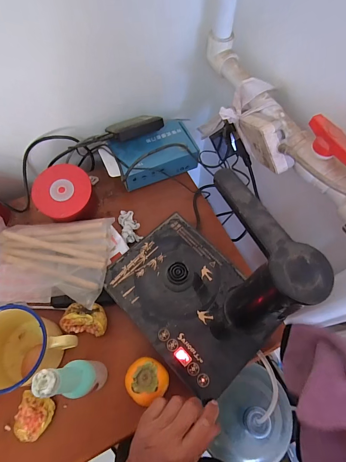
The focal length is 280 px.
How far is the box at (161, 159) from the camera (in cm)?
58.5
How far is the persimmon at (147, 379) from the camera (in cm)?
41.6
